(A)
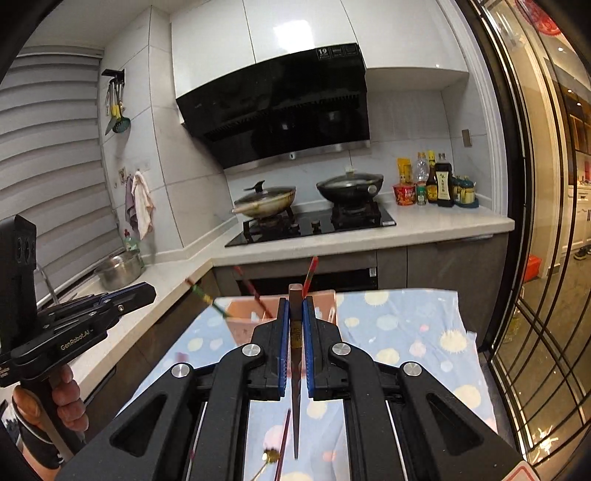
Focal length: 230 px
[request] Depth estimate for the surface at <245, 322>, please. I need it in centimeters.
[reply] About 33.9cm
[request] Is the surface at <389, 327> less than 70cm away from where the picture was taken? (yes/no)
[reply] Yes
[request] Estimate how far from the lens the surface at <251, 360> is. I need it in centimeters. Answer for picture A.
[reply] About 7.2cm
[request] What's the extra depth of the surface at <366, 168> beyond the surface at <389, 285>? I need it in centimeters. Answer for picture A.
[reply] About 37.5cm
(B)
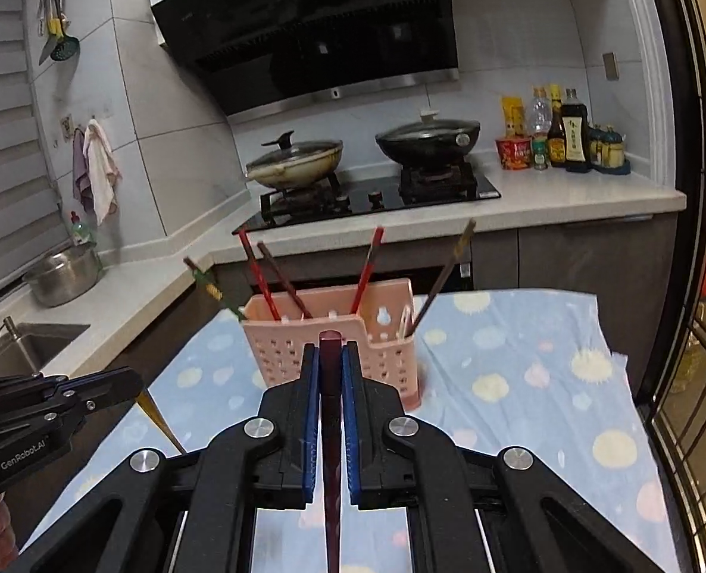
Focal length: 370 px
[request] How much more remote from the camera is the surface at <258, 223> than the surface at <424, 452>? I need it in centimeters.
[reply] About 100.0cm
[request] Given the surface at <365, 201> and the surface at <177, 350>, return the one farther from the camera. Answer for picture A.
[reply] The surface at <365, 201>
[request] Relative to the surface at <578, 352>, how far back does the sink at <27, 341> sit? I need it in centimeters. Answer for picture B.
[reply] About 26.1cm
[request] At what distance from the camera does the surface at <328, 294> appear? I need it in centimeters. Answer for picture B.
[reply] About 41.9cm
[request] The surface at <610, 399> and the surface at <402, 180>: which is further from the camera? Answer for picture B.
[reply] The surface at <402, 180>
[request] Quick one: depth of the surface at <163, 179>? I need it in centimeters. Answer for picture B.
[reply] About 94.9cm
